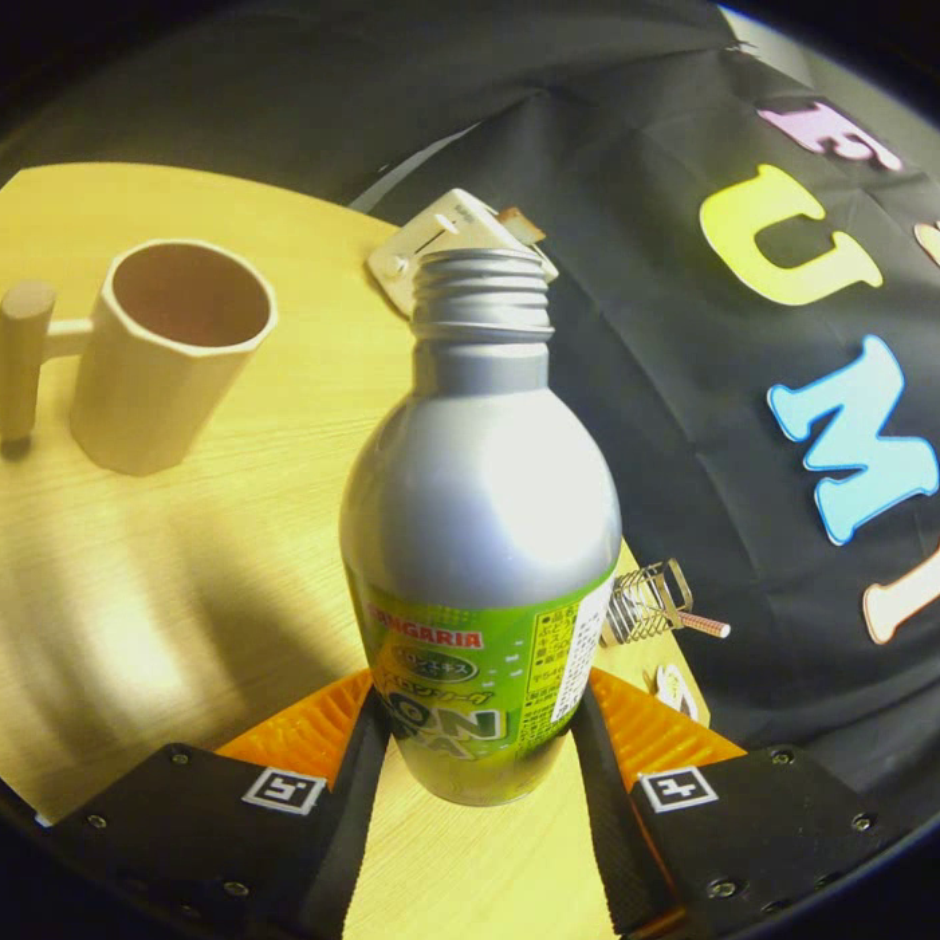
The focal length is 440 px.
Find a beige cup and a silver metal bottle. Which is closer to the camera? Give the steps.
Beige cup: pixel (176, 326), depth ≈ 20.1 cm
Silver metal bottle: pixel (479, 511), depth ≈ 7.4 cm
Comparison: 7.4 < 20.1
Closer to the camera: silver metal bottle
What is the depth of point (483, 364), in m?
0.08
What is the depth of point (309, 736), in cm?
9.4
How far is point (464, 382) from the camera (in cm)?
7.8
